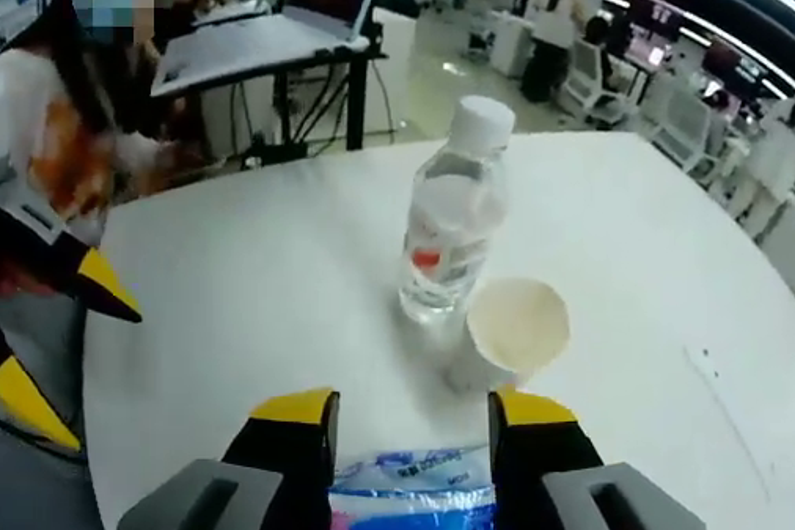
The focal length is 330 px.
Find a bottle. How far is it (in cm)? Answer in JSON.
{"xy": [461, 192], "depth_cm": 18.2}
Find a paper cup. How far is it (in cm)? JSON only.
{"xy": [517, 329], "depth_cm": 19.4}
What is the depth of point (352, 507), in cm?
14.2
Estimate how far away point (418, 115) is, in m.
2.297
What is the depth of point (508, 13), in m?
3.237
